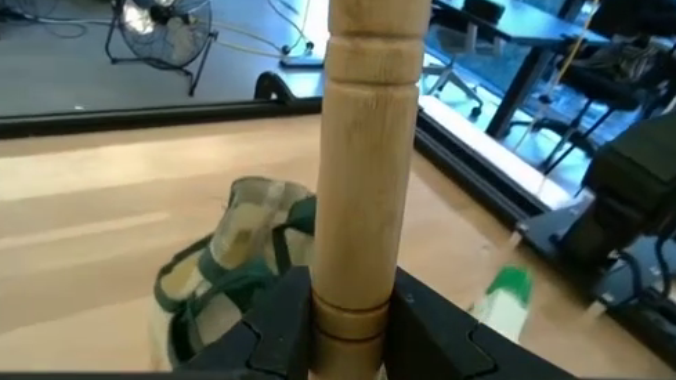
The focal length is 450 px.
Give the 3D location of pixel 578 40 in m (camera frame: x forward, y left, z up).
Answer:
(2.025, -1.027, 0.639)

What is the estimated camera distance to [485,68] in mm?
3305

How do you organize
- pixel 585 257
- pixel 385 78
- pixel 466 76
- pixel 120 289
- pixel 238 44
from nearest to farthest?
pixel 385 78 < pixel 120 289 < pixel 585 257 < pixel 238 44 < pixel 466 76

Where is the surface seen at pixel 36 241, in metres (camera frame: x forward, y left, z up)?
(0.351, 0.252, -0.042)

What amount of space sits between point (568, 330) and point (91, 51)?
9.030 feet

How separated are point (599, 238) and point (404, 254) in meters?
0.201

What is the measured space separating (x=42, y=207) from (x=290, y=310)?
1.299 ft

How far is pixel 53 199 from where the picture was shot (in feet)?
1.285

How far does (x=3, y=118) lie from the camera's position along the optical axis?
0.437 meters

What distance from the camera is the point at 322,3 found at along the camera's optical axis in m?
4.132

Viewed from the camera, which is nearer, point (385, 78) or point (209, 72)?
point (385, 78)

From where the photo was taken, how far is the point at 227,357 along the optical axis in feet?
0.198

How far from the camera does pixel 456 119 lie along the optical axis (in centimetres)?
79.1

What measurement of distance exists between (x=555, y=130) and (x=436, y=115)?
250.8cm

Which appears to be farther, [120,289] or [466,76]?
[466,76]

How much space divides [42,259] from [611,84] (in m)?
2.888

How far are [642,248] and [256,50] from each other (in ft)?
9.668

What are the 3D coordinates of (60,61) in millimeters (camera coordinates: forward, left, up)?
(2286, 1485, 689)

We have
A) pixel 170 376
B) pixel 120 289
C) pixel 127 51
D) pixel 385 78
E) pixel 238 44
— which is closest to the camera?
pixel 170 376

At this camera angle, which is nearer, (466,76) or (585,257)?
(585,257)

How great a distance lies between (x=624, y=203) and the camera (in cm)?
44.7

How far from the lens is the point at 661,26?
258.6 cm

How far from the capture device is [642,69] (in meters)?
2.550
